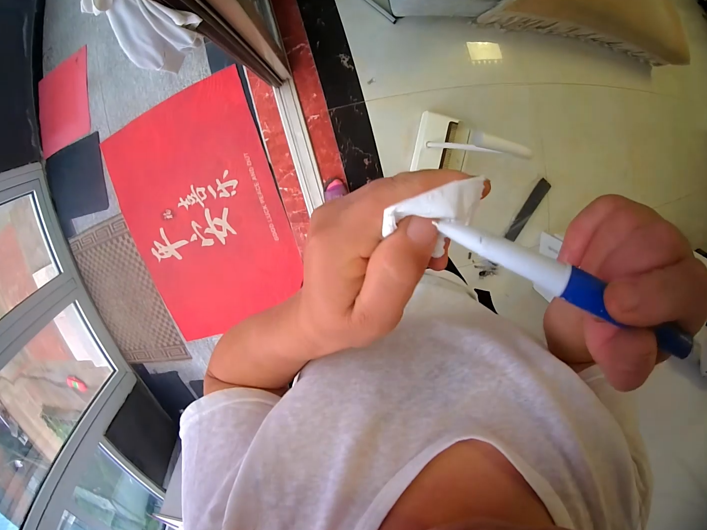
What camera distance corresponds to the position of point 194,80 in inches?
38.22

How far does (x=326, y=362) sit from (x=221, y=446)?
118mm

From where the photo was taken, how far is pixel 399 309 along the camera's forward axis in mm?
128

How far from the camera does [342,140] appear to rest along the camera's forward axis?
44.28 inches

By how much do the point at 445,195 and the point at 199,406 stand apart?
277 mm

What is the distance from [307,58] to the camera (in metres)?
0.98

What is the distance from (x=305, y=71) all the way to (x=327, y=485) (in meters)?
1.24

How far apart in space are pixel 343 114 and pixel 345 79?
144mm

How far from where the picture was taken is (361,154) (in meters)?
1.16

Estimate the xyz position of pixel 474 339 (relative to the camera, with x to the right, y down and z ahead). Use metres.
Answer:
(0.108, 0.066, 0.252)

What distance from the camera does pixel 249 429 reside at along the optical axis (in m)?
0.22

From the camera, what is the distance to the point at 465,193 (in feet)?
0.36

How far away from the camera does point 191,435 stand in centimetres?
22.4

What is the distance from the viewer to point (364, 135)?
1123 mm

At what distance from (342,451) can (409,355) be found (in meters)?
0.10

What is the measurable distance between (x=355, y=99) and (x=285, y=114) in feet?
0.91

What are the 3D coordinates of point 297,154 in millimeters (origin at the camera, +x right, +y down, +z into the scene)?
(-216, -433, 1133)

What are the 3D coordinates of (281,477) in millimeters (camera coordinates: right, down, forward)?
(-48, 145, 168)
